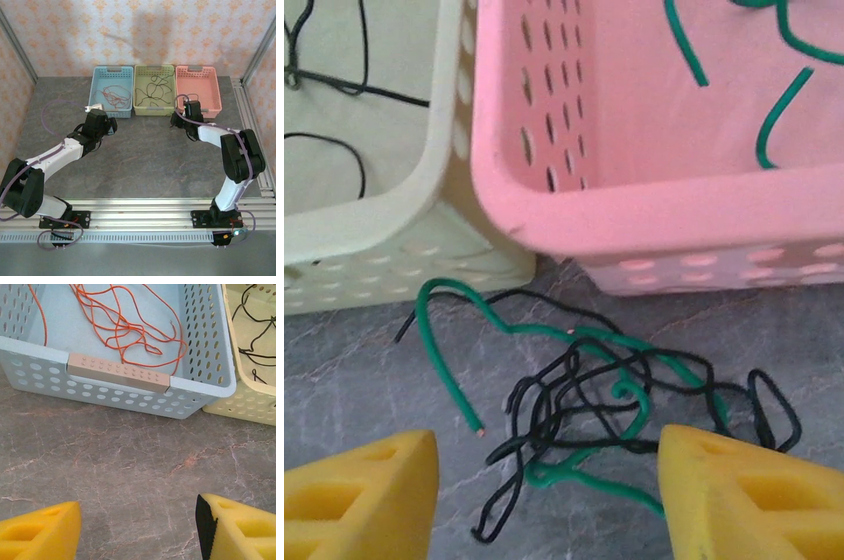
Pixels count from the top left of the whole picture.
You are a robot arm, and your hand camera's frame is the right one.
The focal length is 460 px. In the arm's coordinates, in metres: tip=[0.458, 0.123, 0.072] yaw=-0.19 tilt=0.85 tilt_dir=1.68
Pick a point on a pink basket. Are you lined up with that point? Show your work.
Pink basket: at (691, 203)
Spot straight below the gripper: (598, 445)
Gap right in the image ≈ 0.032 m
Gap up in the image ≈ 0.033 m
Image right, in the arm's axes = (cos(yaw), sin(yaw)) = (cos(-0.19), sin(-0.19)) = (0.982, -0.189)
Image up, in the arm's axes = (-sin(yaw), cos(yaw)) = (0.189, 0.982)
Move = gap right * image right + gap up * image up = 0.032 * (0.982, -0.189) + 0.033 * (0.189, 0.982) = (0.038, 0.026) m
Goal = tip + move = (0.458, 0.123) + (0.038, 0.026) = (0.496, 0.149) m
Distance to move = sqrt(0.038^2 + 0.026^2) = 0.046 m
Lined up (within 0.02 m)? 0.046 >= 0.02, so no
